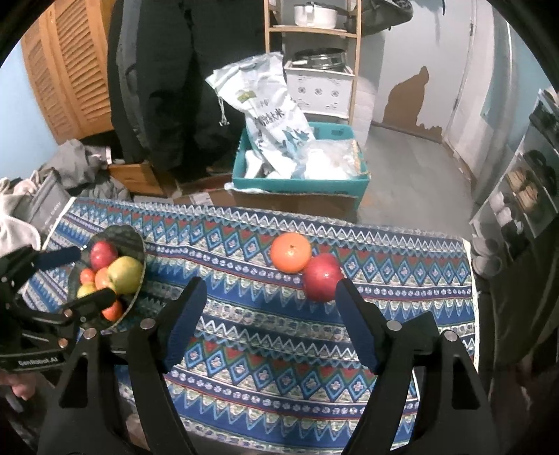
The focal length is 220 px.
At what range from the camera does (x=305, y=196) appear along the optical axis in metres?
0.545

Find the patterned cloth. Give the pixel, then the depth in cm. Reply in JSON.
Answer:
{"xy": [265, 336], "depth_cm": 30.0}

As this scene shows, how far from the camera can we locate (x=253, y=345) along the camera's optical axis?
0.290m

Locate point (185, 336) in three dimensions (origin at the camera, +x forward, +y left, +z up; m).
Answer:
(0.080, 0.037, -0.047)

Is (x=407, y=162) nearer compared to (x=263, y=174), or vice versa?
(x=263, y=174)

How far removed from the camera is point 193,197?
2.510 feet

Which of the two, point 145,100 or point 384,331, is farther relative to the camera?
point 145,100

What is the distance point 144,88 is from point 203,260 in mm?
481

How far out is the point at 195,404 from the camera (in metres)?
0.218

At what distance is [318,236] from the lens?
0.376m

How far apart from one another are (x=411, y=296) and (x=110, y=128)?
3.693 feet

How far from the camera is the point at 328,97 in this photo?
0.592 meters

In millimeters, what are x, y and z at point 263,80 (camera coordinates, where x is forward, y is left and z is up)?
(487, 18, 394)

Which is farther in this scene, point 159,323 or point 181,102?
point 181,102

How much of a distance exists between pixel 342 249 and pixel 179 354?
33.8 cm

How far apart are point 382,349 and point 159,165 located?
0.710 metres

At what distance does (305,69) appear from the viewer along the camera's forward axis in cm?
52.4

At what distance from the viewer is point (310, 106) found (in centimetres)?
63.3
